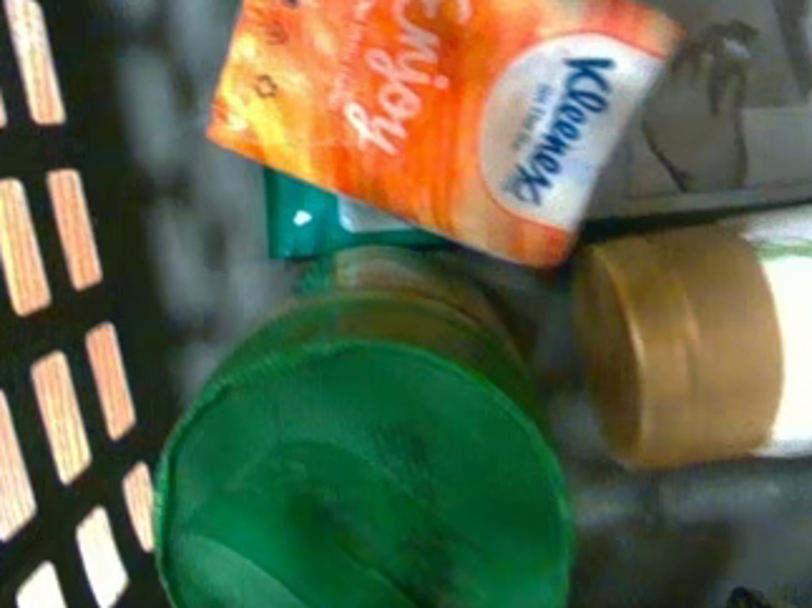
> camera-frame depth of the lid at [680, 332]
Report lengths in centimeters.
14.5 cm
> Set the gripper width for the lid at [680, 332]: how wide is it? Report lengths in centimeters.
3.5 cm
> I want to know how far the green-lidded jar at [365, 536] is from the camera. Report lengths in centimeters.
12.0 cm
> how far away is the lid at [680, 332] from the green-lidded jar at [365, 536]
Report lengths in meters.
0.069 m
